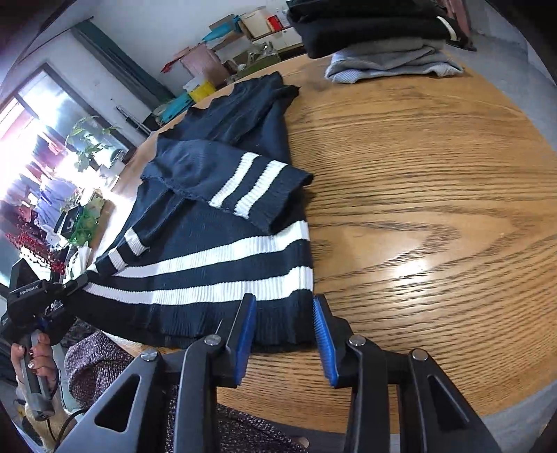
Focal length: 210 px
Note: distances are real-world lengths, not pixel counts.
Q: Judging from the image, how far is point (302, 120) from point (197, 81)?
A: ~243.7 cm
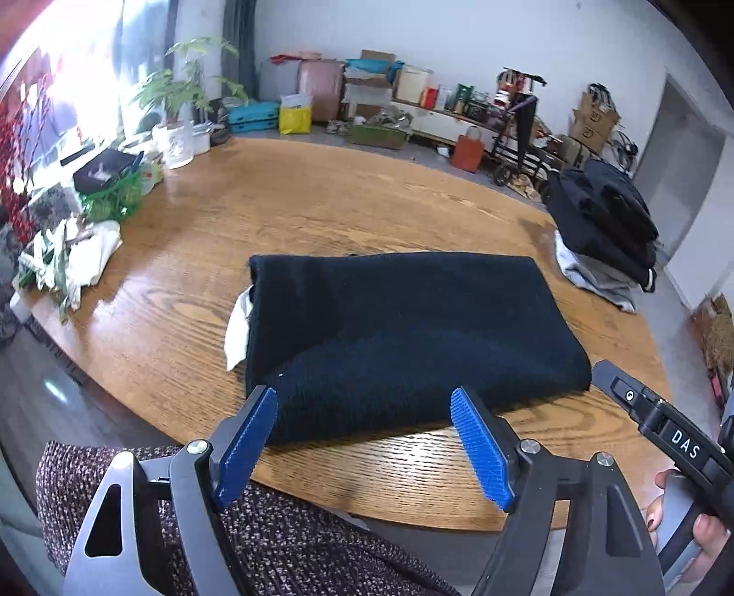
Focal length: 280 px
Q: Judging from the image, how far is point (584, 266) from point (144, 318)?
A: ~62.1 cm
